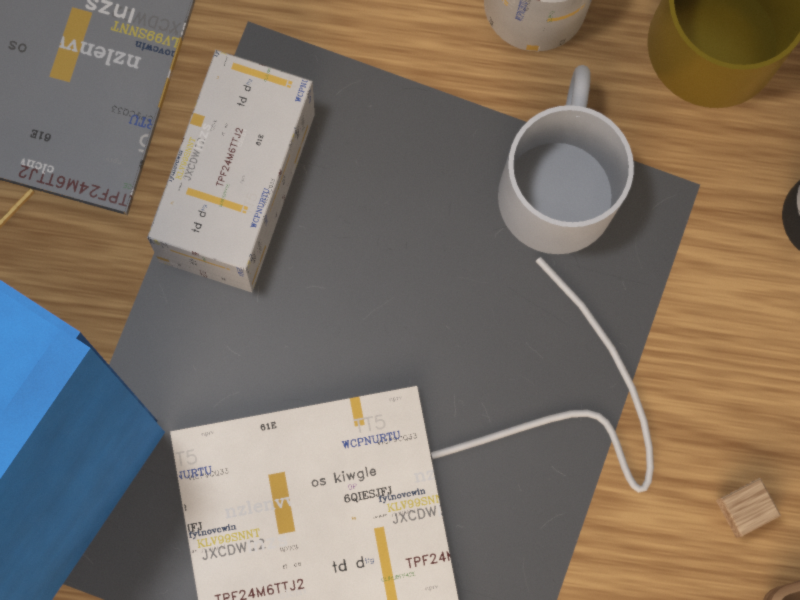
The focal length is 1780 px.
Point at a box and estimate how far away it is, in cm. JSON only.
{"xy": [233, 171], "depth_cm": 108.0}
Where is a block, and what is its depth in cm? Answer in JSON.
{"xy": [748, 508], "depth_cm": 110.6}
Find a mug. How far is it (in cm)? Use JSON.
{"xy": [565, 174], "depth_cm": 115.7}
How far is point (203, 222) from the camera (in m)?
1.073
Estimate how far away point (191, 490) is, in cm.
110.4
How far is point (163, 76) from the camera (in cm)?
115.7
